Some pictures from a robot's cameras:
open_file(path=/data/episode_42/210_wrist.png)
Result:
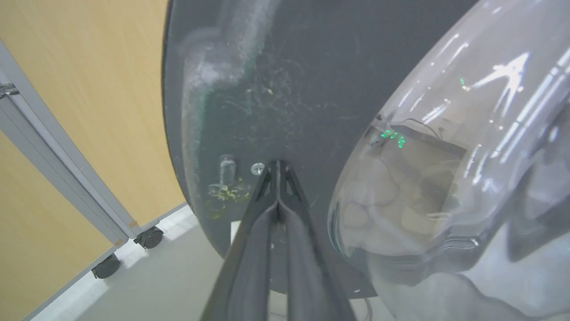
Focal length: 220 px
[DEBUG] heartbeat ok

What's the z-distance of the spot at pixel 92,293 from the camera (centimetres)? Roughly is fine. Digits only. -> 54
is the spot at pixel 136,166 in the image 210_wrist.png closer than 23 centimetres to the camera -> nope
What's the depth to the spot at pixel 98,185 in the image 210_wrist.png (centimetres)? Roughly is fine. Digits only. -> 46
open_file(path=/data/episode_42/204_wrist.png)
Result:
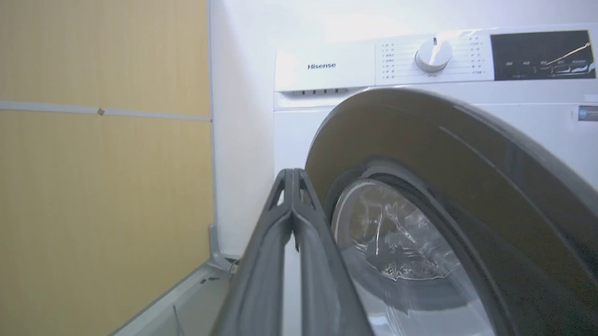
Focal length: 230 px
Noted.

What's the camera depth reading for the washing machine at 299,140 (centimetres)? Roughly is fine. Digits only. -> 47
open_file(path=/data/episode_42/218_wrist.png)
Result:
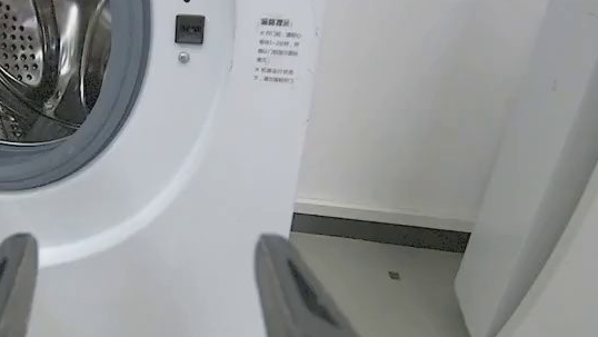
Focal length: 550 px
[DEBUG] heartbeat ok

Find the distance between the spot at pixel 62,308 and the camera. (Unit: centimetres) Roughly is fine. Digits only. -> 53
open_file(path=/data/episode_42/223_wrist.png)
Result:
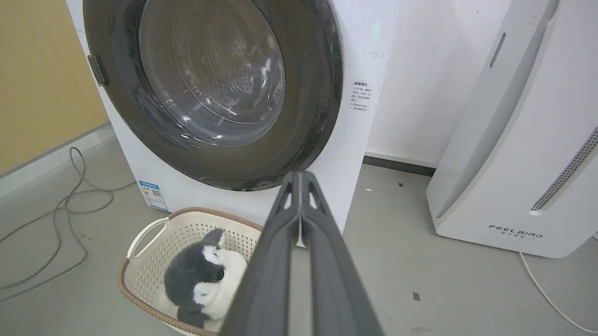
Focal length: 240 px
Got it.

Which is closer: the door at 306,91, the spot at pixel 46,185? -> door at 306,91
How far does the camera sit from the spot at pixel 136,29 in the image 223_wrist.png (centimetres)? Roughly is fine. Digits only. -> 41
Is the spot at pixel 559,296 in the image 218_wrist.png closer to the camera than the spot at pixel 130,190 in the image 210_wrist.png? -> nope
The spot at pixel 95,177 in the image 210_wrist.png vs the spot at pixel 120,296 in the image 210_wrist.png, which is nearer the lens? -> spot at pixel 95,177 in the image 210_wrist.png
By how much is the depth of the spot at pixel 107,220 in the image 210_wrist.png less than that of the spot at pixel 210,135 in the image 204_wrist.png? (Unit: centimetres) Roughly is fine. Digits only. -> 57
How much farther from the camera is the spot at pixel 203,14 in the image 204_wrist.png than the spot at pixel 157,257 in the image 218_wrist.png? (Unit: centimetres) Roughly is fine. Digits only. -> 47
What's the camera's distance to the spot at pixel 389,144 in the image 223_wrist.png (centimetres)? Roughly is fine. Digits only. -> 96
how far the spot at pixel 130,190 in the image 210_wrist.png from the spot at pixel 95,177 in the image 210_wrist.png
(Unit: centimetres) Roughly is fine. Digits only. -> 8
